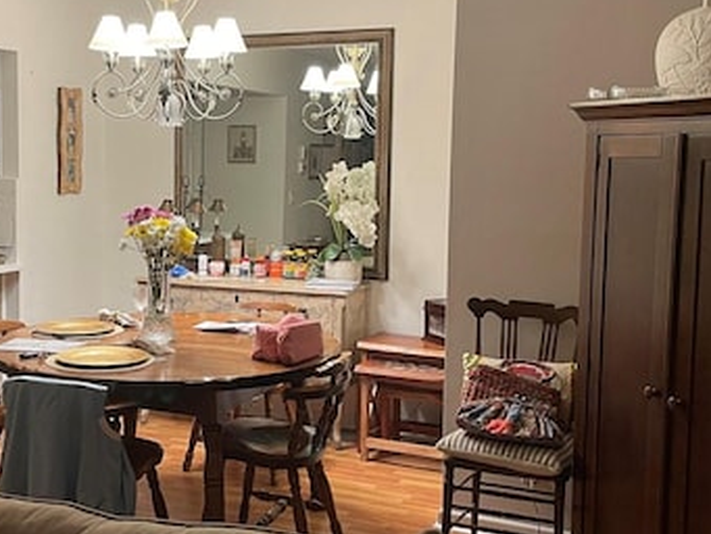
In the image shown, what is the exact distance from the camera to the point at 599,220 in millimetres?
3363

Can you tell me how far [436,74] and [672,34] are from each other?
2.38 metres

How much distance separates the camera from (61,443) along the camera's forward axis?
322cm

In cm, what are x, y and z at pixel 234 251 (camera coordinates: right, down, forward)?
(-72, -9, 591)

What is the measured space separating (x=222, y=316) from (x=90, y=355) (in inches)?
43.9

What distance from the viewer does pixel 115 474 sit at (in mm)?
3264

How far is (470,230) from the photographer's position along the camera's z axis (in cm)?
412

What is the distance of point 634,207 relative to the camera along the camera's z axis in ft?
10.4

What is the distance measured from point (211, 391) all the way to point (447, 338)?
45.4 inches

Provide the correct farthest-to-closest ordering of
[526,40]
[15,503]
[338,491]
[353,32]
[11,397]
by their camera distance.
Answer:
[353,32] > [338,491] > [526,40] > [11,397] > [15,503]

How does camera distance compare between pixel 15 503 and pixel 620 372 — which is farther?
pixel 620 372

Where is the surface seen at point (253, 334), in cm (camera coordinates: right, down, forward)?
(-43, 29, 422)

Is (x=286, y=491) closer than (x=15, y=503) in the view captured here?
No

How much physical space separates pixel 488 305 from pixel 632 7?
1.24 metres

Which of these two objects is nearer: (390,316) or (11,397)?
(11,397)

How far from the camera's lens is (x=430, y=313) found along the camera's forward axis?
18.0 ft

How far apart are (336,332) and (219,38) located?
180 centimetres

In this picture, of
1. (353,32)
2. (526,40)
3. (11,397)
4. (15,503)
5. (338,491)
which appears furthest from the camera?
(353,32)

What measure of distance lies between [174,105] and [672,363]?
2.48m

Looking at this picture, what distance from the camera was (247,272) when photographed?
5.79 metres

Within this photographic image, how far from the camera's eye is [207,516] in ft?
11.7

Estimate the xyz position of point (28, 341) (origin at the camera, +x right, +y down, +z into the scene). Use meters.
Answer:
(-1.34, 0.31, 3.99)

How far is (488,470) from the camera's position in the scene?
3.64 m
